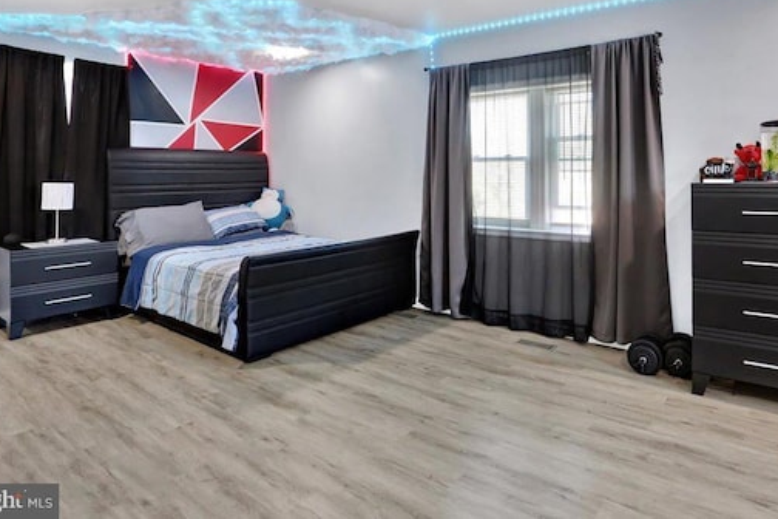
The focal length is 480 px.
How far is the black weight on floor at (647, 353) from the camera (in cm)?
299.0
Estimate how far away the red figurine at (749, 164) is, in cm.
273.2
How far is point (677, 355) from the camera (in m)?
2.932
